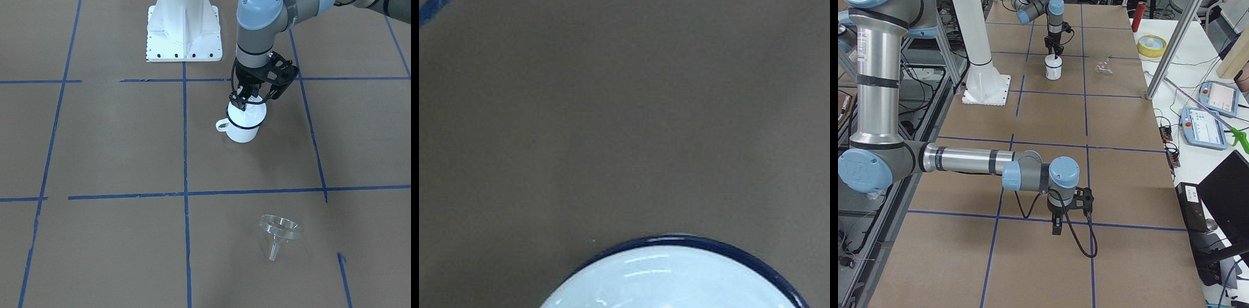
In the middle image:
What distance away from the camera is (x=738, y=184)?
0.28 meters

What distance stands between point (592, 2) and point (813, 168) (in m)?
0.15

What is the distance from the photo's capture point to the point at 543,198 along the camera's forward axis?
28.9cm

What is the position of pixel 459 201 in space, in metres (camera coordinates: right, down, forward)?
(-0.090, 0.026, 0.293)

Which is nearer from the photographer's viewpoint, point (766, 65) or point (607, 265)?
point (607, 265)

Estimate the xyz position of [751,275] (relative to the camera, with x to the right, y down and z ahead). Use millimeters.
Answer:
(44, 42, 185)

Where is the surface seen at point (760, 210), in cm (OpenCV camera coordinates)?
(7.0, 2.9, 27.8)

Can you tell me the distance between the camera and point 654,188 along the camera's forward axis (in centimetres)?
28.4

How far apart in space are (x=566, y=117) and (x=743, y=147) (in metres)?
0.10

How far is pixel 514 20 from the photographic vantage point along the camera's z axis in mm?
298

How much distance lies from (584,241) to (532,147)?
58 millimetres

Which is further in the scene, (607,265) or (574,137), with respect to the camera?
(574,137)

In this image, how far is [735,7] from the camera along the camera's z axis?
28.7 cm

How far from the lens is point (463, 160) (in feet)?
0.97

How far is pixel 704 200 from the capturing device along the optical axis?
0.28 meters

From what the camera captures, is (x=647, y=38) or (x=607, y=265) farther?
(x=647, y=38)

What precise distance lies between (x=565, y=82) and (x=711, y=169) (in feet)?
0.30

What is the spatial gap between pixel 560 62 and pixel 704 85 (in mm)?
78

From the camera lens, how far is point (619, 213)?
285 mm

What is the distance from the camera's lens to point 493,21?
0.30m

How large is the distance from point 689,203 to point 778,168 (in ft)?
0.16
